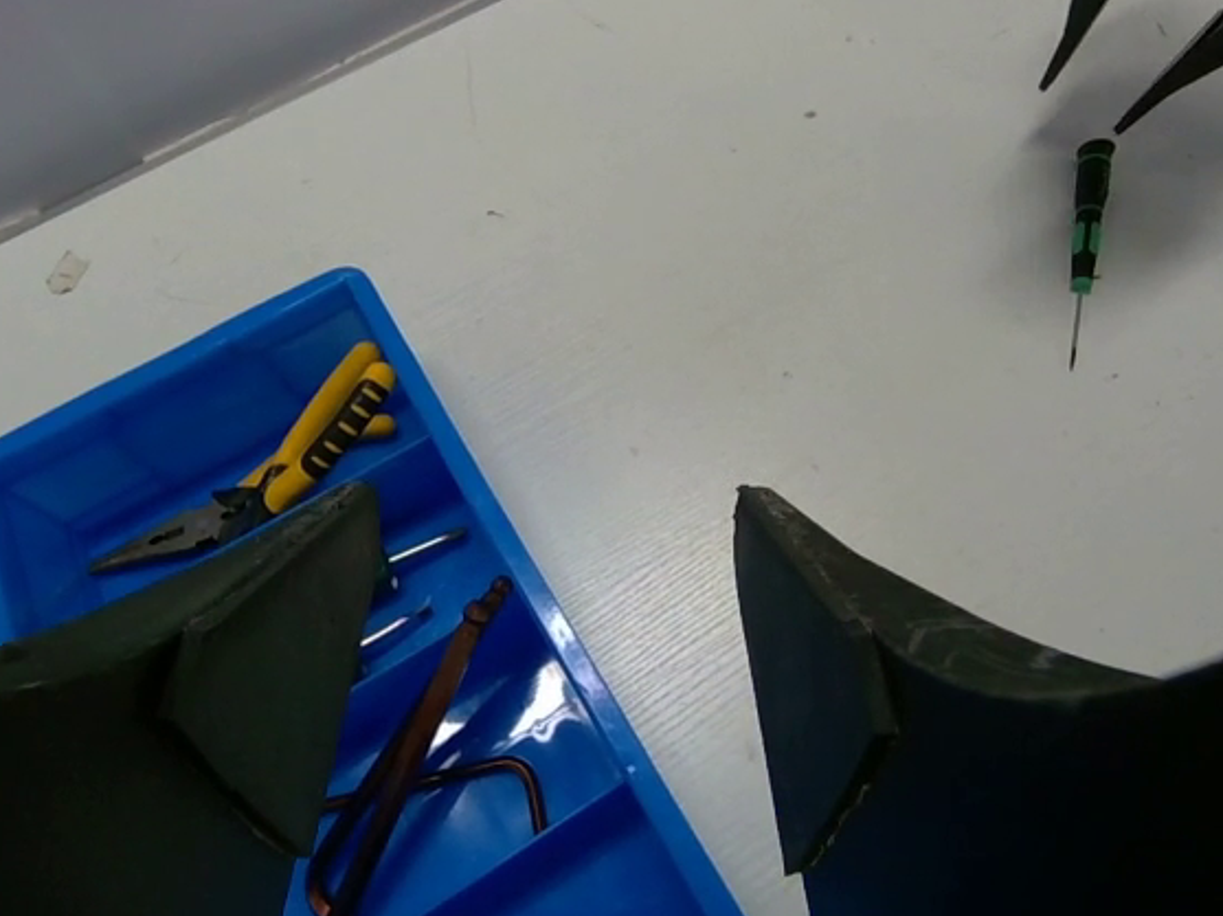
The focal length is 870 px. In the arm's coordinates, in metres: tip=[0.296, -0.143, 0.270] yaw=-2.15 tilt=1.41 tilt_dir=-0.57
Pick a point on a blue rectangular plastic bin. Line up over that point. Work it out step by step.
Blue rectangular plastic bin: pixel (139, 449)
Spot straight below the gripper: (603, 708)
Gap right in the picture ≈ -0.222 m
Gap up in the picture ≈ 0.127 m
Picture right, in the arm's axes = (cos(yaw), sin(yaw)) = (cos(-2.15), sin(-2.15)) = (-0.547, -0.837)
Picture up, in the arm's axes = (-sin(yaw), cos(yaw)) = (0.837, -0.547)
Move = gap right · picture right + gap up · picture up = -0.222 · (-0.547, -0.837) + 0.127 · (0.837, -0.547) = (0.228, 0.116) m
Target = tip + move = (0.296, -0.143) + (0.228, 0.116) = (0.524, -0.027) m
Length of the move = √(0.228² + 0.116²) = 0.256 m
Lined up to begin with (within 0.02 m)? 0.256 ≥ 0.02, so no
